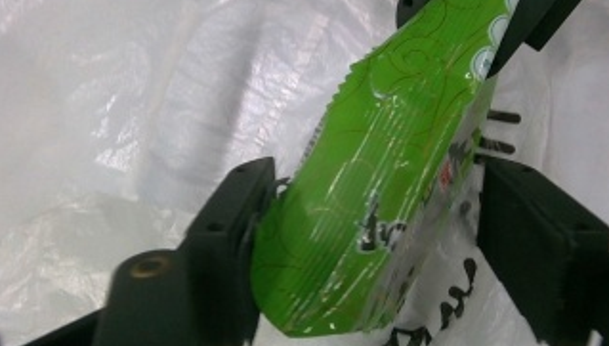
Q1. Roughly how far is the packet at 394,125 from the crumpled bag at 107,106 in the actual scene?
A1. Around 207 millimetres, point to point.

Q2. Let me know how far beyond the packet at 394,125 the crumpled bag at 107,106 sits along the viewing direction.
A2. Looks like 160 millimetres.

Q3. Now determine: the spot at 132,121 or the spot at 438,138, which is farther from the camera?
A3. The spot at 132,121 is further away.

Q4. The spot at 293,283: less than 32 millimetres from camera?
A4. No.

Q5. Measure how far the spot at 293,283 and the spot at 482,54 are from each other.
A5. Straight line: 60 millimetres.

